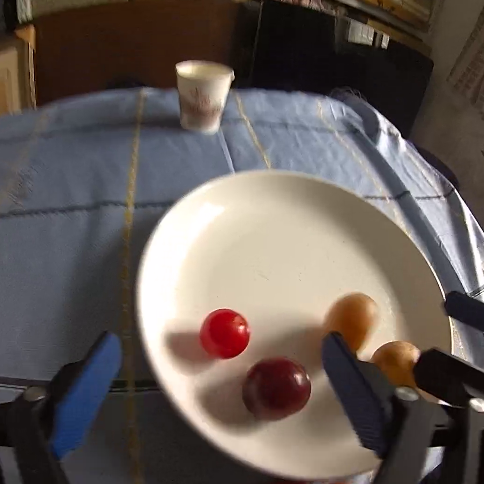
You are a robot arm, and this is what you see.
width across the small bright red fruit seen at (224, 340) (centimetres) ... 3.0
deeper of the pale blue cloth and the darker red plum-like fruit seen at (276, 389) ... pale blue cloth
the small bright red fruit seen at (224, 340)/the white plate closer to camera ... small bright red fruit
